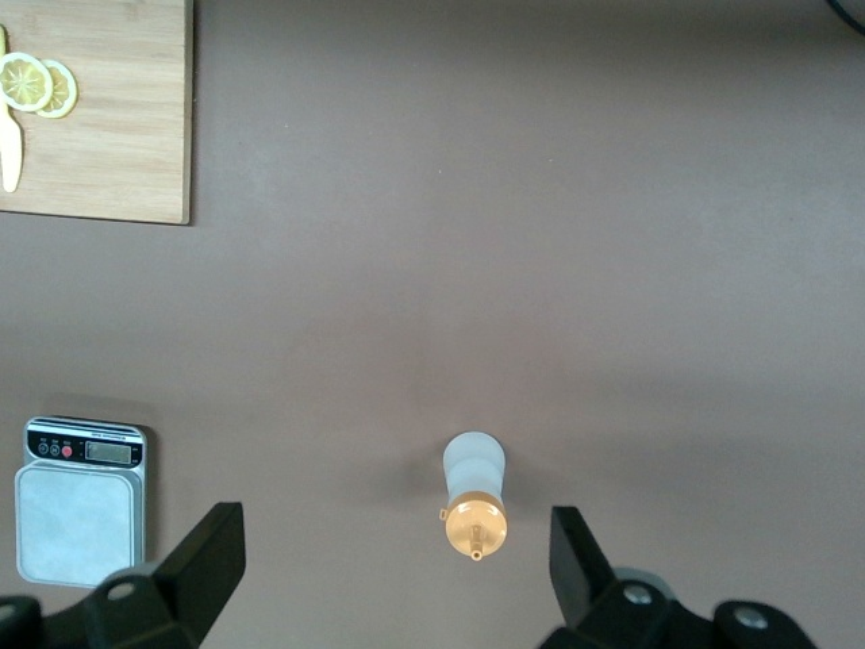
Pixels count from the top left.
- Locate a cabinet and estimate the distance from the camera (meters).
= No cabinet in view
